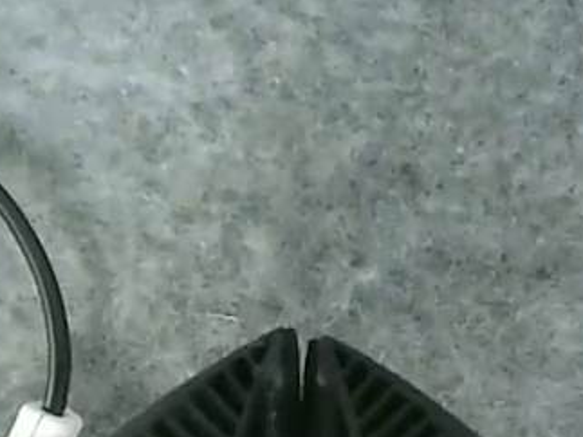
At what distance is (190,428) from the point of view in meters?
0.108

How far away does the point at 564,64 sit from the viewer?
152mm

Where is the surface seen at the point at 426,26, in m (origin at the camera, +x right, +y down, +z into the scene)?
(0.026, -0.036, 0.153)

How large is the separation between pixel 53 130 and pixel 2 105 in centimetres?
1.0

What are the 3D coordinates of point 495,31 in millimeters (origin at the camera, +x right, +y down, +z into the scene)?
(39, -36, 153)

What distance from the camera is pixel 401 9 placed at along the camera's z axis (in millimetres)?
153

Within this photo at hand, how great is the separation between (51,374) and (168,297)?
0.024 m

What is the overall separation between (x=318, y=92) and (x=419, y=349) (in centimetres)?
5.2

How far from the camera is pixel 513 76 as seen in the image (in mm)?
152

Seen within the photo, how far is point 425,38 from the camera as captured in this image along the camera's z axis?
0.153 metres

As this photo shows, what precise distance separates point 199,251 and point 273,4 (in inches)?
1.91

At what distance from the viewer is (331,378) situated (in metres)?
0.119

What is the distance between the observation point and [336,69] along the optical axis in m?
0.154

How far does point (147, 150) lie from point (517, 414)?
0.280 feet

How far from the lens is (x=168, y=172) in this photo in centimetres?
15.5

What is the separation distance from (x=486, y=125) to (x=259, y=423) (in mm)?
73

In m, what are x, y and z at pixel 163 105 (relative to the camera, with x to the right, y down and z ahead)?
(-0.024, -0.021, 0.155)

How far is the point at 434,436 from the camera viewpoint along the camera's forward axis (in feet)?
0.342
